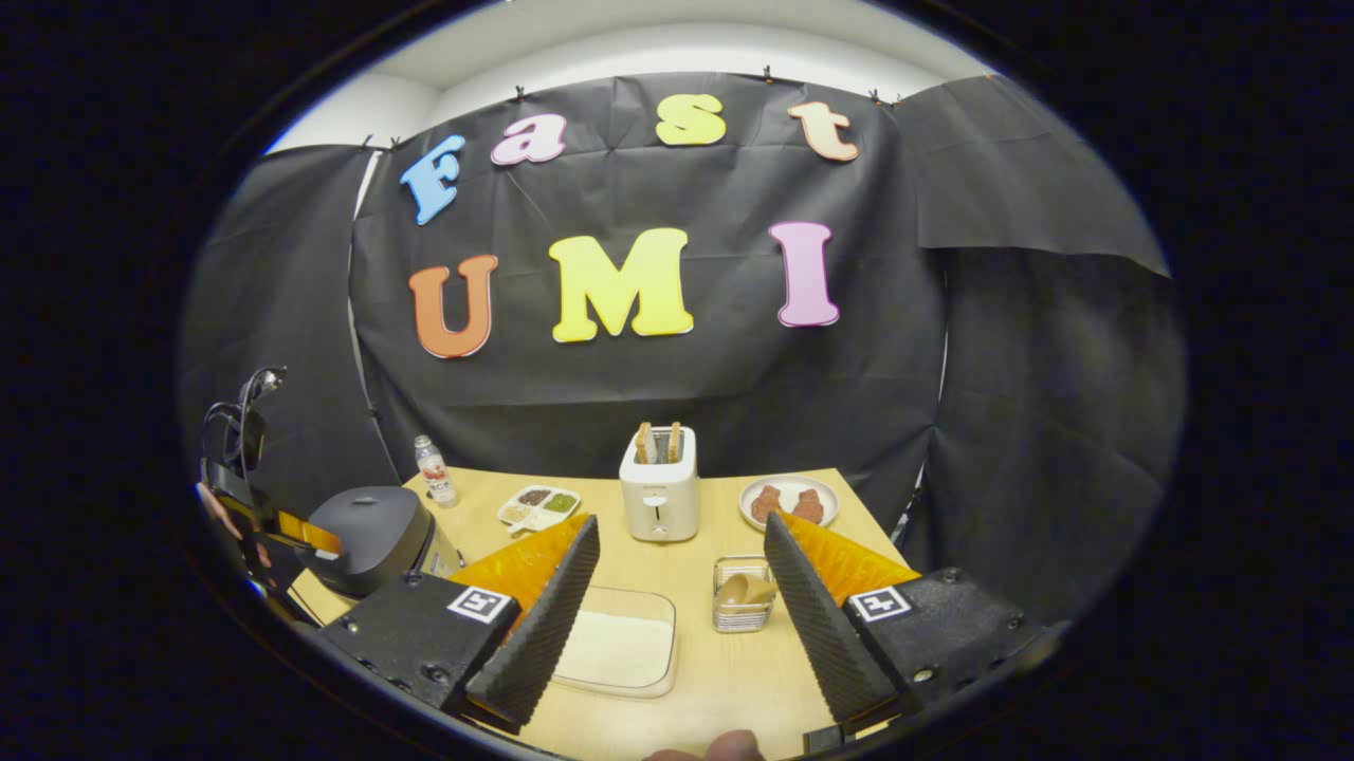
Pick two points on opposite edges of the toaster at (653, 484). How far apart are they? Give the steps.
Actual size ≈ 11.8 cm
Opposite edges: (621, 486), (695, 483)
Size in pixels = √((695 − 621)² + (486 − 483)²) = 74 px
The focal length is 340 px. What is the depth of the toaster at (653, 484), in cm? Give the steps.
Depth = focal length × actual size ÷ size in pixels = 340 × 11.8 ÷ 74 = 54.2 cm
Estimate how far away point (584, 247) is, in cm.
79.4
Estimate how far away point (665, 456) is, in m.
0.61
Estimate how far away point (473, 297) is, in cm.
78.2
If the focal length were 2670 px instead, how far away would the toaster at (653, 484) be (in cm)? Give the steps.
Depth = focal length × actual size ÷ size in pixels = 2670 × 11.8 ÷ 74 = 425.8 cm
